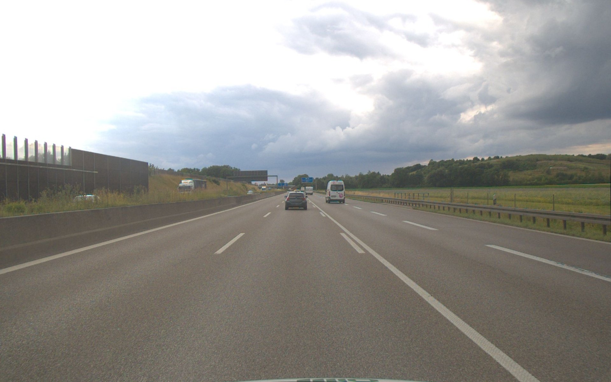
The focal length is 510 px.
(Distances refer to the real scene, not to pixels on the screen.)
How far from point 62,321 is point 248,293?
8.52ft

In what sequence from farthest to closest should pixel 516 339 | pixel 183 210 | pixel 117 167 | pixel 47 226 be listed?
1. pixel 117 167
2. pixel 183 210
3. pixel 47 226
4. pixel 516 339

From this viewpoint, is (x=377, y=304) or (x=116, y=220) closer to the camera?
(x=377, y=304)

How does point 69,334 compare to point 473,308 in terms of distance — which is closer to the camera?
point 69,334

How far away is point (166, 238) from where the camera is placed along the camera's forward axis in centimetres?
1684

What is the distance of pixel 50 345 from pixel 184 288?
3179mm

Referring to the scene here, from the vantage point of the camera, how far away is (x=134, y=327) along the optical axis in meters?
5.83

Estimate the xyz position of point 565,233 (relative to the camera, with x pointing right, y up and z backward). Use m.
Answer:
(9.03, -1.55, -18.20)

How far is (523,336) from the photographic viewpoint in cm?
554

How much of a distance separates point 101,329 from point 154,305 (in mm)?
1201

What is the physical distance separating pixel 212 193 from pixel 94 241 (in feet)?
80.7

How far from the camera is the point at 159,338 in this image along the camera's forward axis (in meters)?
5.42

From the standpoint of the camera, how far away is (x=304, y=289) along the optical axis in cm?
800

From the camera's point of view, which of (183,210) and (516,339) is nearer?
(516,339)

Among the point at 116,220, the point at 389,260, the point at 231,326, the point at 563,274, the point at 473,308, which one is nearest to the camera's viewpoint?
the point at 231,326

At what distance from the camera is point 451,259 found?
11.7m

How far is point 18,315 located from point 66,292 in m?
1.48

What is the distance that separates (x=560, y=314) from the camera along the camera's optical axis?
21.2 ft

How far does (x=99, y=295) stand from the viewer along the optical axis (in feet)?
25.0

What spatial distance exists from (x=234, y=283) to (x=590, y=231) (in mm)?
16481

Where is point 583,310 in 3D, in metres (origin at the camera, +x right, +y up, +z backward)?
(3.57, -1.53, -6.72)

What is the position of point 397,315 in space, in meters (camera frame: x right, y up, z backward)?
(1.08, -1.52, -6.42)

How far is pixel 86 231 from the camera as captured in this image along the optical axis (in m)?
15.3
